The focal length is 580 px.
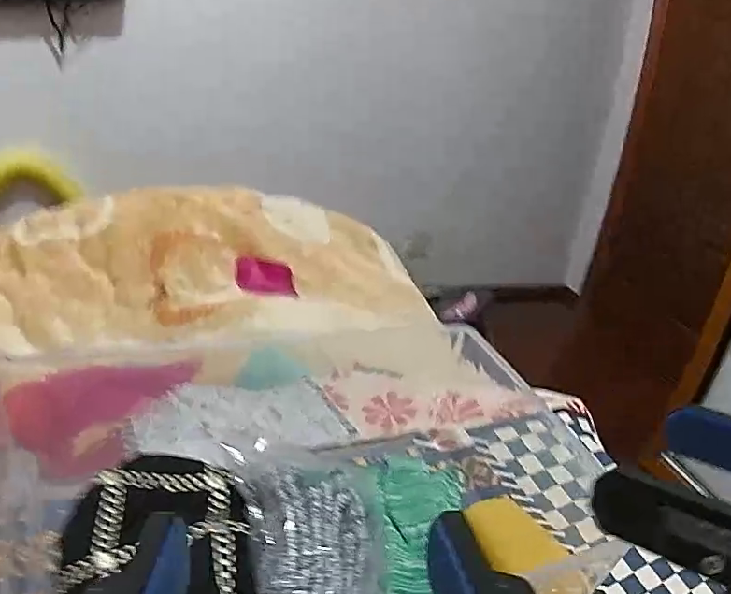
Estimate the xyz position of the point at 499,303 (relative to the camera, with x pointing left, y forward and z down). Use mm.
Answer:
(-558, 2356, 18)

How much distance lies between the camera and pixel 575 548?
0.241m

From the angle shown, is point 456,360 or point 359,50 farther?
point 359,50

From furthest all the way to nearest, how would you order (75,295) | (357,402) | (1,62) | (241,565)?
(1,62) → (75,295) → (357,402) → (241,565)

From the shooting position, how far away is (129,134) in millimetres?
1409

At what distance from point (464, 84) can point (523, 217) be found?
25.24 inches

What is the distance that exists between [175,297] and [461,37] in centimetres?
147.3

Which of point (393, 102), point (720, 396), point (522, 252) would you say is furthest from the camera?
point (522, 252)

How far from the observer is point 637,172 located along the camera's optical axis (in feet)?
7.072

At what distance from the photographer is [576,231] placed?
245.0 centimetres

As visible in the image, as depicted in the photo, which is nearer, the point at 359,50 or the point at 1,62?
the point at 1,62

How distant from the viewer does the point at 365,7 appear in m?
1.556

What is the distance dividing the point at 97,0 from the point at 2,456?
1.376 metres

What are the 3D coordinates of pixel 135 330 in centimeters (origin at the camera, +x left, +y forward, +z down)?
(27.5, 65.0, 3.6)

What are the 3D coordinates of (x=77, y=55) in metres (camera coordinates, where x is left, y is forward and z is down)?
(0.706, 1.244, -0.643)

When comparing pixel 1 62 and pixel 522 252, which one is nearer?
pixel 1 62

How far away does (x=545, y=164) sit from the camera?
7.127ft

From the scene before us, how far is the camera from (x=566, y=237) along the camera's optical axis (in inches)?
95.66

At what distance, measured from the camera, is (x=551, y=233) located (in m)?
2.375

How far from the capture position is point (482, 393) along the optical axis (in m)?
0.310

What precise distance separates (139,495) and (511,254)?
2.222 meters

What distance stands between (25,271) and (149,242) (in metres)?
0.174

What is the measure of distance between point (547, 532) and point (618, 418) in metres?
1.785
